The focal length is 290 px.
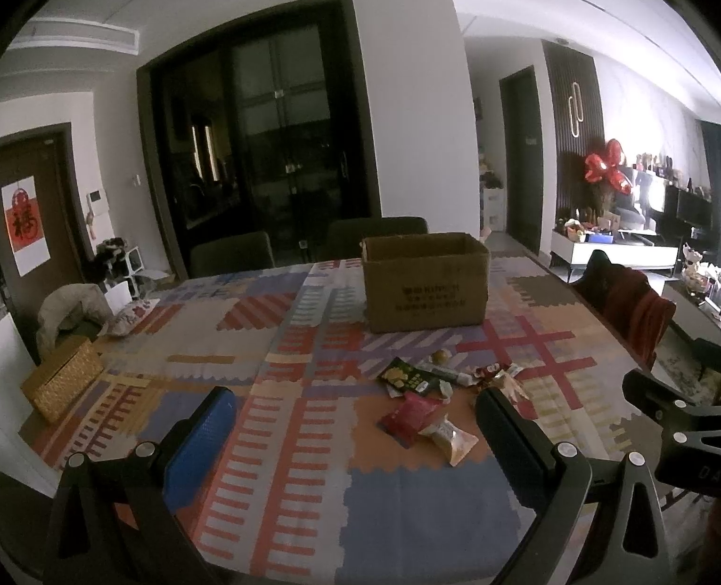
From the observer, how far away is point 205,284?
0.940 m

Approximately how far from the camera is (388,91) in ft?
4.291

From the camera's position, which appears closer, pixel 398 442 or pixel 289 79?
pixel 398 442

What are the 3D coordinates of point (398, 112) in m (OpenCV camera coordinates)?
(0.210, -0.992, 1.364)

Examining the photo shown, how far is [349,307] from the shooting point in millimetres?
668

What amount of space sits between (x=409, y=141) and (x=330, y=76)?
0.633m

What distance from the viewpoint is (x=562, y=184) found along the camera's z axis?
6.874 feet

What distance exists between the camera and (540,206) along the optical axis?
8.538ft

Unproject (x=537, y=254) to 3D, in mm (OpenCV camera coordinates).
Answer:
(1946, -441, 2750)

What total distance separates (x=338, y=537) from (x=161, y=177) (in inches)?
88.33

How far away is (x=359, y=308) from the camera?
0.658 meters

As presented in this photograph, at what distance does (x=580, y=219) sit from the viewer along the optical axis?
2076 mm

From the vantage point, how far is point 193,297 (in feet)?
2.794

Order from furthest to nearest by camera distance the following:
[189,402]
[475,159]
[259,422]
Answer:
[475,159] → [189,402] → [259,422]

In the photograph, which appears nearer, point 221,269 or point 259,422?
point 259,422

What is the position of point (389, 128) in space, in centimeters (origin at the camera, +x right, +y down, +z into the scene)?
(15.9, -90.8, 140.9)

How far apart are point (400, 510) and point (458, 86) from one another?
181.2cm

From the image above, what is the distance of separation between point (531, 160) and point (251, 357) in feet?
11.022

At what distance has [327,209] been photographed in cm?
174.4

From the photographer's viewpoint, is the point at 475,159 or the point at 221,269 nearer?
the point at 221,269

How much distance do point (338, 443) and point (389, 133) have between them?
1.536 metres

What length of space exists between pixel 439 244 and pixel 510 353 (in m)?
0.280

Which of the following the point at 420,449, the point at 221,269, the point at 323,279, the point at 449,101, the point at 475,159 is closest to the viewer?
the point at 420,449
